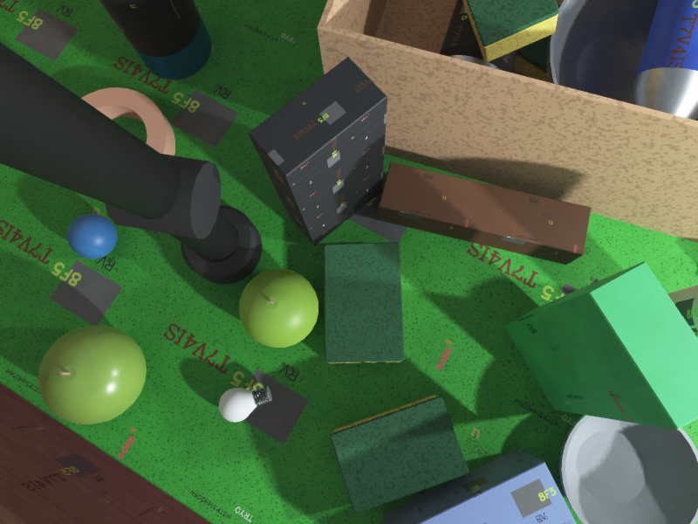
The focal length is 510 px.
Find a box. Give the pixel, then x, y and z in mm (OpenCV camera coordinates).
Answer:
(326, 149), at (-15, -74, 337)

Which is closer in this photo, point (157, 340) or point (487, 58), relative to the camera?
point (487, 58)

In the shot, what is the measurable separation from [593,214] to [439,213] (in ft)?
0.524

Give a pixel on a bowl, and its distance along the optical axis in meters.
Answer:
[629, 472], 0.438 meters

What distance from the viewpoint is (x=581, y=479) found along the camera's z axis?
17.24 inches

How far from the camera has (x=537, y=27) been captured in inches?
15.97

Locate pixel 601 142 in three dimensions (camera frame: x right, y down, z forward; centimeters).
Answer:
(18.7, -8.8, 37.9)

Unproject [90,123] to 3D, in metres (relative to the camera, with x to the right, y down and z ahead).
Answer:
(-0.113, -0.061, 0.224)

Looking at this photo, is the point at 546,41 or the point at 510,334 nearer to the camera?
the point at 510,334

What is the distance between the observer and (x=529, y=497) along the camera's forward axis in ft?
1.225

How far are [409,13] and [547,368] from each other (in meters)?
0.389

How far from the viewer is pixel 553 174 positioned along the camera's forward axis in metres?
0.447

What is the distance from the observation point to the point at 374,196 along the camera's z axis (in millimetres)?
505

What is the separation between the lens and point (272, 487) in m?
0.451

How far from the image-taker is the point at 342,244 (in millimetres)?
471

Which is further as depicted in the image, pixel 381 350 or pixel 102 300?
pixel 102 300

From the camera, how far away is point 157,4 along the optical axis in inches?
17.58

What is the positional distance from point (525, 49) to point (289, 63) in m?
0.241

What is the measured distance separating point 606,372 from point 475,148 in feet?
0.711

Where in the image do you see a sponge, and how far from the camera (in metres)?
(398, 453), 0.415 metres
